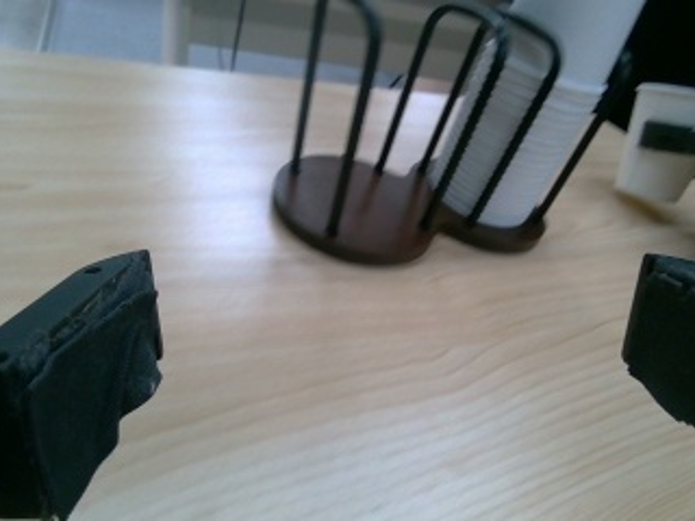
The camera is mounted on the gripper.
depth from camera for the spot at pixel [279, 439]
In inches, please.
Approx. 7 inches
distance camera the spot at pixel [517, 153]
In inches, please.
Approx. 11 inches
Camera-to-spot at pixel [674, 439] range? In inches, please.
Approx. 9 inches
